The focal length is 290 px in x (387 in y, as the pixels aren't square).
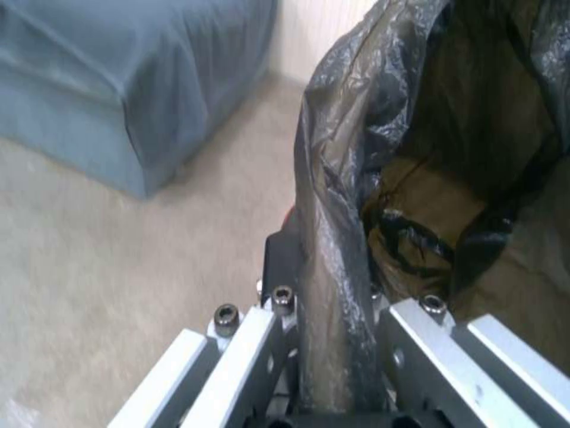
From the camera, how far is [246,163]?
2.640ft

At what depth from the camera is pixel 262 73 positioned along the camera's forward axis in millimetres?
1157

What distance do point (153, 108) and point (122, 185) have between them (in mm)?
205

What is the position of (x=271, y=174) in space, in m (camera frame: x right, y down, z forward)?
(-0.030, -0.092, 0.794)

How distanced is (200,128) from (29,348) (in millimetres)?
378

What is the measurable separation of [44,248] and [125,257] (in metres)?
0.133

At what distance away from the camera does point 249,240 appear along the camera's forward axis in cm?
63.6

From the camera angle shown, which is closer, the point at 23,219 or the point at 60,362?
the point at 60,362

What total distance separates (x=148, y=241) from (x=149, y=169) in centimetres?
10.7

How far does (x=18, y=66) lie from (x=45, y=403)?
1.491 feet

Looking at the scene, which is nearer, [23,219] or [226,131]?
[23,219]

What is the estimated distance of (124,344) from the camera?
45.0cm

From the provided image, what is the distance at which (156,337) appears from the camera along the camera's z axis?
470mm

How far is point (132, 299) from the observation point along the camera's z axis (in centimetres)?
49.8

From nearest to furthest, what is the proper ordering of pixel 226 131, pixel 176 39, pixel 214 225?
pixel 176 39, pixel 214 225, pixel 226 131

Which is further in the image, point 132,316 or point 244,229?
point 244,229

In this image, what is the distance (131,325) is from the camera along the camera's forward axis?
47.1cm

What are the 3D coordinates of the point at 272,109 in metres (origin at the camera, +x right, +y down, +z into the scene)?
(-0.037, -0.290, 1.027)

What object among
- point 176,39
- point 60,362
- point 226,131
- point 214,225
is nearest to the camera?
point 60,362

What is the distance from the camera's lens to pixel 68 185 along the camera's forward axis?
0.623 m

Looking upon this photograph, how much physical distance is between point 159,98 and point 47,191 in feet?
1.035

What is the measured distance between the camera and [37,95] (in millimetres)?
572

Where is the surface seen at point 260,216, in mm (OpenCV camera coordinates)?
(-51, -7, 688)
